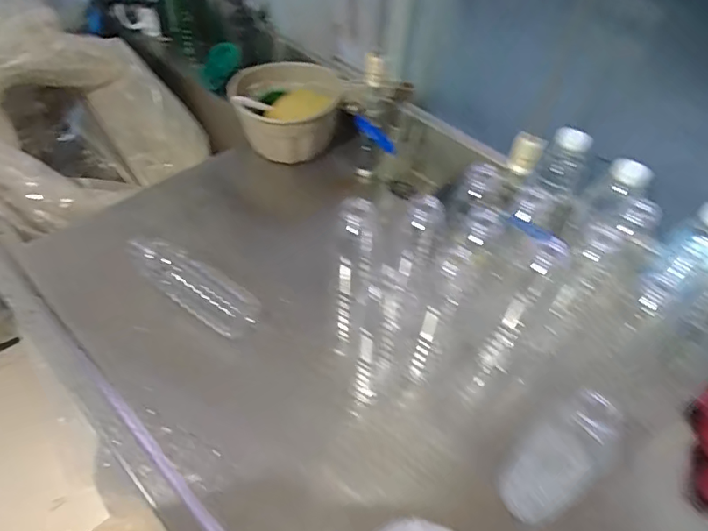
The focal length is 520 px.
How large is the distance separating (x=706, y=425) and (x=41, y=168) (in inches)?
38.45

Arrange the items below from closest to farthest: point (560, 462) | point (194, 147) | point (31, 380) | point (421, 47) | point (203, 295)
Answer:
point (560, 462) → point (203, 295) → point (421, 47) → point (194, 147) → point (31, 380)

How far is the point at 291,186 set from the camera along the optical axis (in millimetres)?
906

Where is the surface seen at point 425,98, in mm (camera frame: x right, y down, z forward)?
(129, -303, 937)

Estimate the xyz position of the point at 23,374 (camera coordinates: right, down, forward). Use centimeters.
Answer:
(-98.5, 32.5, 153.9)

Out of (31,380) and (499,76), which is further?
(31,380)

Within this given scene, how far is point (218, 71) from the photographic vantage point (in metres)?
1.122

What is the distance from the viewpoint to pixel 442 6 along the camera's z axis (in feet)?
2.862

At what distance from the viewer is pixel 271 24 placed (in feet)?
3.592

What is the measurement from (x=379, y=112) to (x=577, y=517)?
1.916 ft

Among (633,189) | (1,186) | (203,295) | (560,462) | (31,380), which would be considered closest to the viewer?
(560,462)

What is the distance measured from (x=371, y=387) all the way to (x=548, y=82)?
2.338 feet

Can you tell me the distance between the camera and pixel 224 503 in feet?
1.759

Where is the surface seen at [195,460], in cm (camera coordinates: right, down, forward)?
(-16.8, 20.8, 55.1)

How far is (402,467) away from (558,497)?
196mm

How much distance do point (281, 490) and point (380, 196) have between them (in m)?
0.505

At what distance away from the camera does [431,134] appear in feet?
2.729

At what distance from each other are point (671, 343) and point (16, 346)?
5.345ft

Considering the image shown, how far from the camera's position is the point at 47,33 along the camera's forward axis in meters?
0.911

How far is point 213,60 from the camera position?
109.3cm

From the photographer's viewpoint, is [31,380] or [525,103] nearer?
[525,103]

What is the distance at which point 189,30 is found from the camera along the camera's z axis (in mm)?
1137

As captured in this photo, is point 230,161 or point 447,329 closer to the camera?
point 447,329
